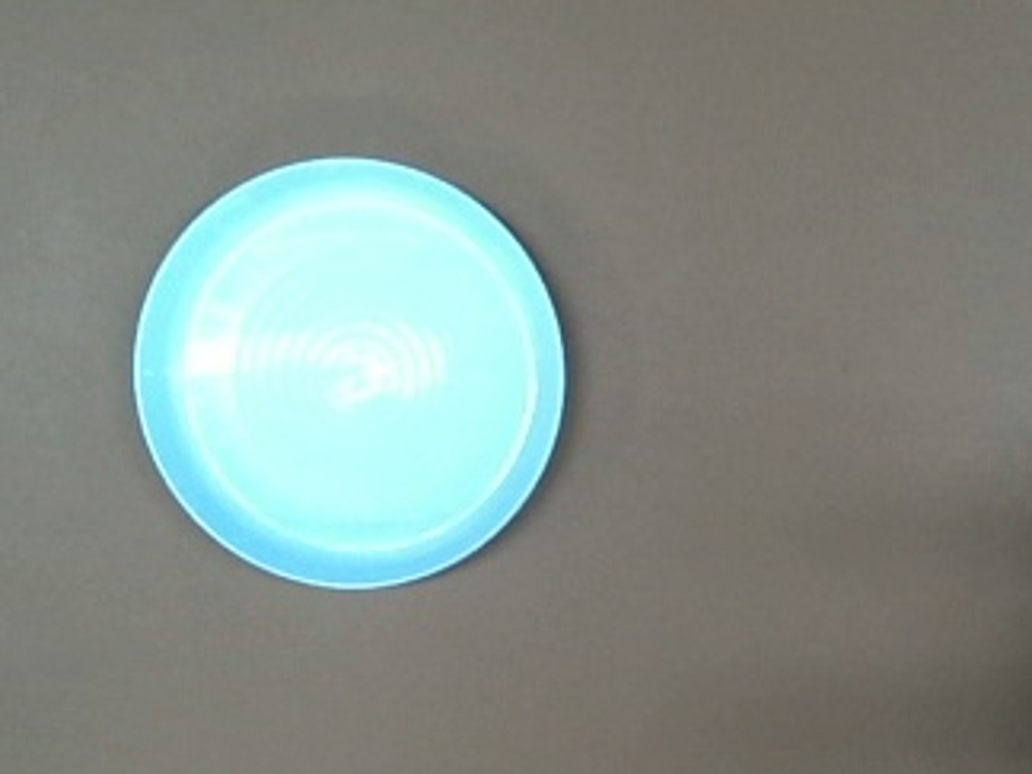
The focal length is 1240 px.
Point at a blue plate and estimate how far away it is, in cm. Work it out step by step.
Pixel: (348, 374)
Edges: (135, 374), (562, 374)
Span in the image = 562 - 135 = 427 px
Physical span ≈ 18.4 cm
Depth = focal length * physical span / span in the image = 1240 * 18.4 / 427 = 53.4 cm
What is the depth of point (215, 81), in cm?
53.9
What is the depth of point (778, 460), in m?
0.57
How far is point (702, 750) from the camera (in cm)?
57.7
